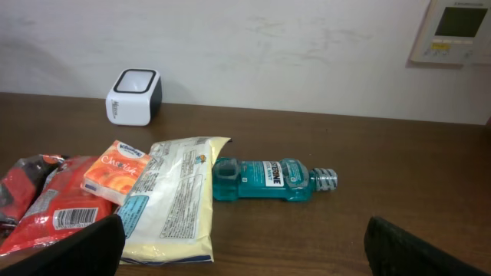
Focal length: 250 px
For a robot that picked up the barcode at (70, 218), which way would it carry it to reach the bottle, left or right in the frame? Right.
Moving the bottle horizontally to reach the orange-and-white packet: right or left? Left.
Given a 3 centimeters finger opening, is the orange-and-white packet narrow enough? Return a boolean. False
To drag the barcode across to the orange-and-white packet, does it go up or down in the image? Up.
